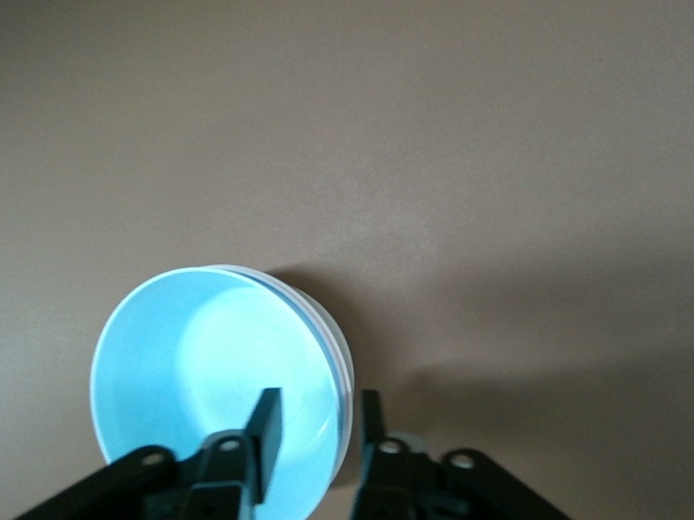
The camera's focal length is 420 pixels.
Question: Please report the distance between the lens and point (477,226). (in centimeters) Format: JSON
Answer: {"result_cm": 20.4}

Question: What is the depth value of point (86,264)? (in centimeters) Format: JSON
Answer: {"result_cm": 27.0}

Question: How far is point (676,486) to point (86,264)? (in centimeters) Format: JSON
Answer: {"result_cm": 33.9}

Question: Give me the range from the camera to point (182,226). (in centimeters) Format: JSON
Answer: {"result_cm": 25.0}

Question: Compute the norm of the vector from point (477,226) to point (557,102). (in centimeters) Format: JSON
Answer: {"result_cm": 6.8}

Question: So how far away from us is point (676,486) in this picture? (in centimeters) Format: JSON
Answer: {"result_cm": 18.2}

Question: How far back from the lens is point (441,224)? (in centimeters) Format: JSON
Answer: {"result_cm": 20.9}

